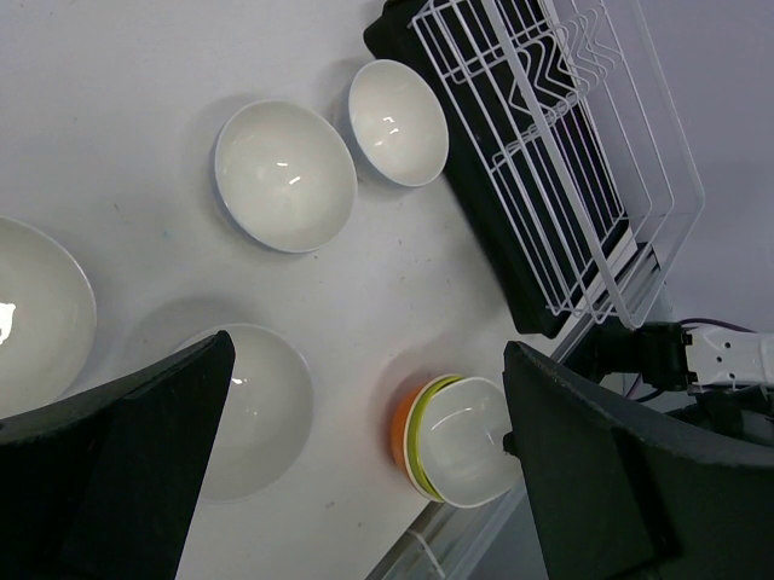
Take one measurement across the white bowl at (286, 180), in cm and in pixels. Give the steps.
Physical size: about 11.2 cm
Opposite edges: (215, 177), (356, 177)
Size in the image = 356 - 215 = 141 px
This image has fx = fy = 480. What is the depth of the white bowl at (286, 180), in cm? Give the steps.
Depth = focal length * physical size / size in the image = 480 * 11.2 / 141 = 38.1 cm
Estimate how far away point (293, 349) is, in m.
0.350
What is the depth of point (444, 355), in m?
0.524
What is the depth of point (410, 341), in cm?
49.6
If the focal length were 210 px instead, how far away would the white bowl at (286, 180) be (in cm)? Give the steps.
Depth = focal length * physical size / size in the image = 210 * 11.2 / 141 = 16.7 cm
